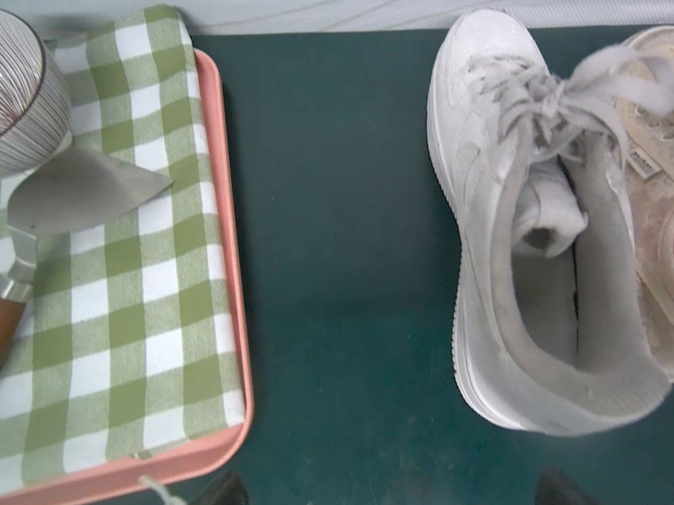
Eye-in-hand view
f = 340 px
Is the gripper's horizontal pixel coordinate larger or smaller than the shoe near <556, 367>'s, when x is measured from the left edge of the camera image?
smaller
If someone viewed this photo upside down, would the shoe near <556, 367> look higher than the tongue near <549, 223> to them?
yes
A puck slides from the checked cloth near <119, 377> horizontally toward the left border of the image. Will it go over the image's central vertical line?
no
